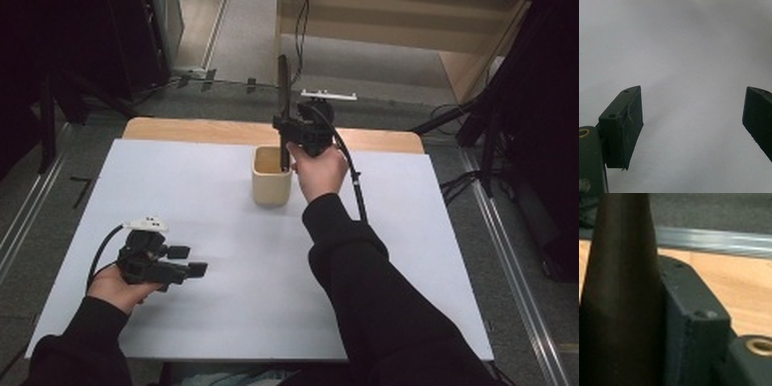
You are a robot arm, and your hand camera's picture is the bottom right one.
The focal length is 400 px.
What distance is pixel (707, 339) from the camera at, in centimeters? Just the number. 8.2
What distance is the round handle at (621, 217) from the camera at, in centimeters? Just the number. 8.8
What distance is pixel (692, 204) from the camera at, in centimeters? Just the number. 146.6
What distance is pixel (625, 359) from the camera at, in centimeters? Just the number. 8.7
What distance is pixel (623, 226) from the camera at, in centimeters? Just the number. 8.8
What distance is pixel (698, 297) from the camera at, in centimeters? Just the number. 9.0
